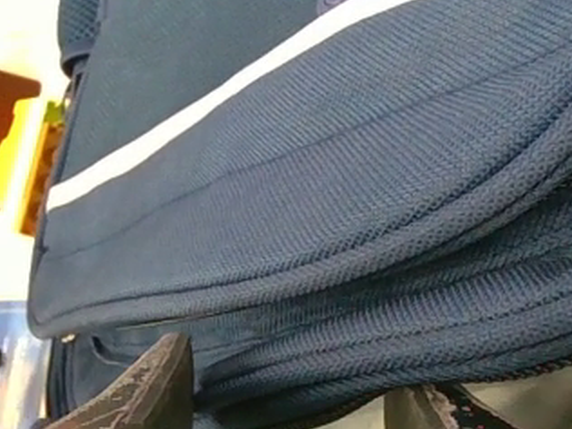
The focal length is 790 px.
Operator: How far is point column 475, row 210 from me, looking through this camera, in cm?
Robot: 11.3 cm
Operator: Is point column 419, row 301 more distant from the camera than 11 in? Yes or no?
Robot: no
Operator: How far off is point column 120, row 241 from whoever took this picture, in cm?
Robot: 21.6 cm
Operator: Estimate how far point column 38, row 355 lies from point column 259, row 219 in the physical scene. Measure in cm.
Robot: 30.8 cm
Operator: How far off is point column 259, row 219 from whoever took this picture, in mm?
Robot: 154 mm
